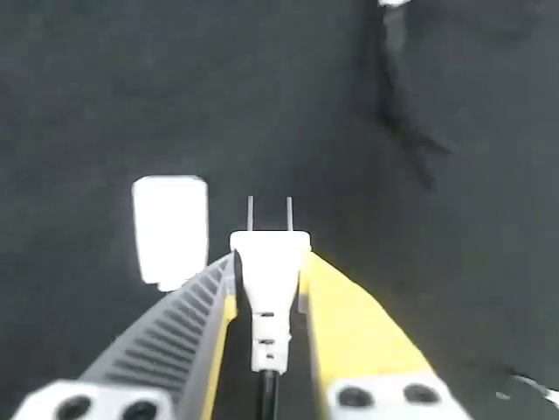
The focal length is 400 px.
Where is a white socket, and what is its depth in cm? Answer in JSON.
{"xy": [170, 229], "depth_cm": 19.6}
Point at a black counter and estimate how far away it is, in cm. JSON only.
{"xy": [88, 97], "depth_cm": 18.5}
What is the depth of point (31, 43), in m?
0.17
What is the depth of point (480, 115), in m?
0.28
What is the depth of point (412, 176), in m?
0.26
